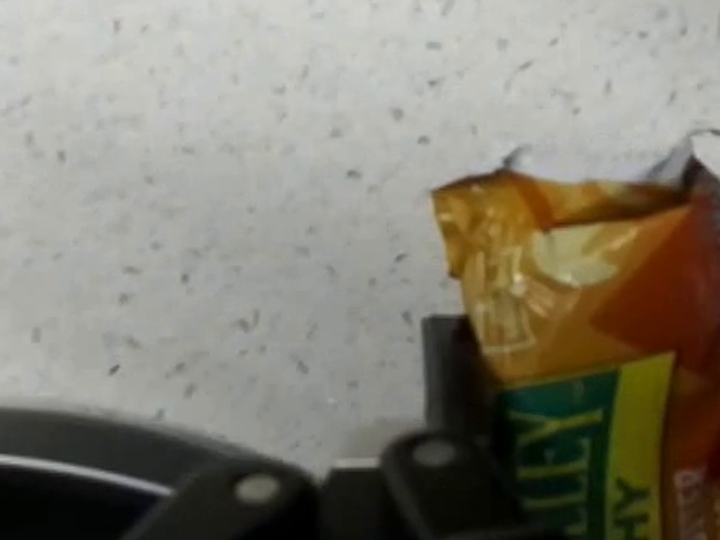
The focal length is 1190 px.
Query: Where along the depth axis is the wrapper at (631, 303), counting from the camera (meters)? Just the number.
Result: 0.152
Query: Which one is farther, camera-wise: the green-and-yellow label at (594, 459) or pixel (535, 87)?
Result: pixel (535, 87)
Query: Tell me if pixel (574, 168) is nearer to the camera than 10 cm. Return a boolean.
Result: False
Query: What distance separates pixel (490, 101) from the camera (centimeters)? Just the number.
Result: 24.6
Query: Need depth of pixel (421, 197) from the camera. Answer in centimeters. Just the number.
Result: 25.2
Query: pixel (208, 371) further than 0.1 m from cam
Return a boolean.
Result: True
